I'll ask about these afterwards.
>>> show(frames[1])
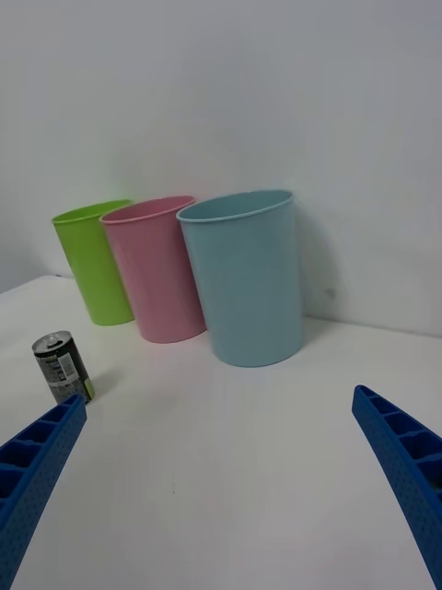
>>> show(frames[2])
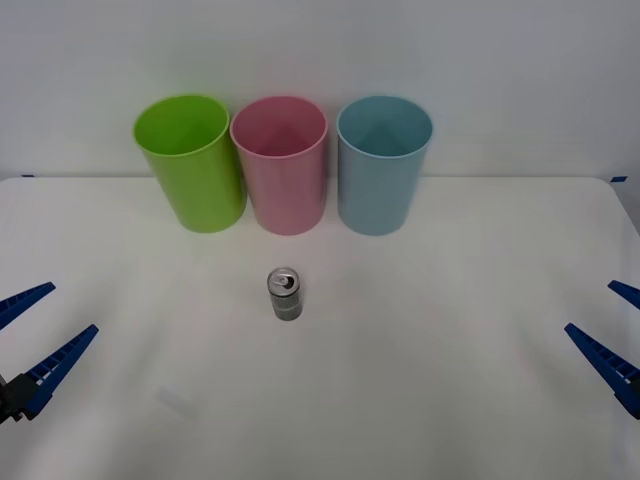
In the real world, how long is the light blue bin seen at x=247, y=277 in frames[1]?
About 10.4 inches
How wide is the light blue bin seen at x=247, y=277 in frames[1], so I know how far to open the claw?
About 5.6 inches
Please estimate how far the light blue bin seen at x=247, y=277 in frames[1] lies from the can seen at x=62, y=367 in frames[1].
About 10.7 inches
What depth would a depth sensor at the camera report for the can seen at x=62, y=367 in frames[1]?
About 18.8 inches
